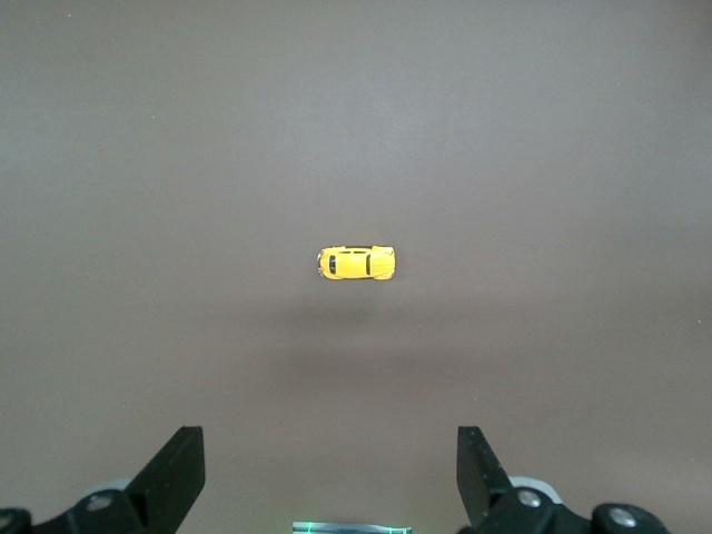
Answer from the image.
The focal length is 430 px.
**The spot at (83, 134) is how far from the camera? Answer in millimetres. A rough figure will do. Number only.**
615

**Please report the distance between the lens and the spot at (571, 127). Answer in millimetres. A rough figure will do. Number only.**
596

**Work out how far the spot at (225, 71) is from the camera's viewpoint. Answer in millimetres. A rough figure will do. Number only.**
596

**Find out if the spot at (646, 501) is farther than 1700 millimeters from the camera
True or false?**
false

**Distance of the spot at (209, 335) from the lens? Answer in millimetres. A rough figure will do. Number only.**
658

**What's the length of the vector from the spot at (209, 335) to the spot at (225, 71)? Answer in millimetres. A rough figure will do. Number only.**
383

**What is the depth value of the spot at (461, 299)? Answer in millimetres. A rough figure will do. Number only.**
639

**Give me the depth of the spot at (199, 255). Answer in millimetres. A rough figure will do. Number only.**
639

